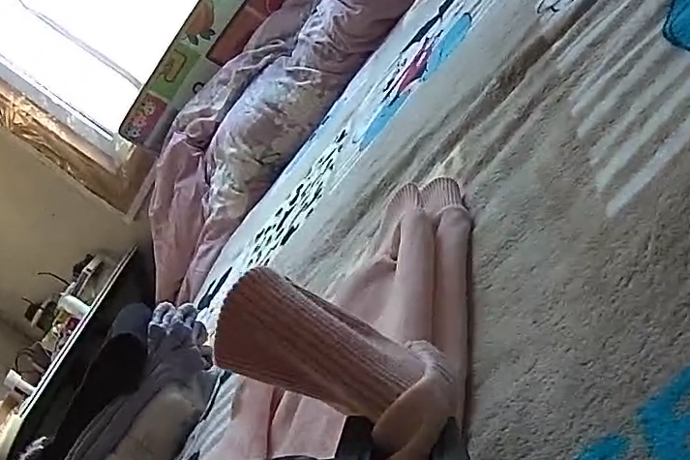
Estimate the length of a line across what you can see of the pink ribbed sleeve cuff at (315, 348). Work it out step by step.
Actual size ~ 1.7 cm
Opposite edges: (292, 392), (338, 308)
Apparent size = sqrt((338 - 292)**2 + (392 - 308)**2) = 96 px
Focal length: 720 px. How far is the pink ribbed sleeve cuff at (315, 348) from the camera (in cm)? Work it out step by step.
Depth = focal length * actual size / apparent size = 720 * 1.7 / 96 = 12.8 cm
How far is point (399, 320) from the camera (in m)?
0.28
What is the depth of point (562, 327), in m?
0.21
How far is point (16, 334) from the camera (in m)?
2.41
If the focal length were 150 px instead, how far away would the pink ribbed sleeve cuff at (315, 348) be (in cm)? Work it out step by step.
Depth = focal length * actual size / apparent size = 150 * 1.7 / 96 = 2.7 cm
